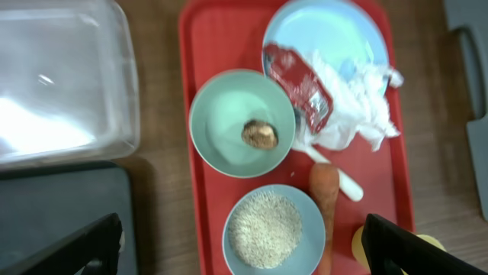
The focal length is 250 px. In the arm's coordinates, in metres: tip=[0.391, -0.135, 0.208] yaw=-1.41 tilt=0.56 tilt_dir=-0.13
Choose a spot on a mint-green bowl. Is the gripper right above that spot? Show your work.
Mint-green bowl: at (239, 98)
Spot straight below the gripper: (211, 178)
Offset right in the image ~ 0.033 m
Offset up in the image ~ 0.102 m
Image right, in the arm's axes = (cos(yaw), sin(yaw)) = (cos(-1.41), sin(-1.41)) = (0.160, -0.987)
Image up, in the arm's axes = (-sin(yaw), cos(yaw)) = (0.987, 0.160)
Move = offset right * image right + offset up * image up = 0.033 * (0.160, -0.987) + 0.102 * (0.987, 0.160) = (0.106, -0.016) m
Target = tip + move = (0.391, -0.135) + (0.106, -0.016) = (0.497, -0.151) m
Length of the move = sqrt(0.106**2 + (-0.016)**2) = 0.107 m
Lined up (within 0.02 m)? 0.107 >= 0.02, so no
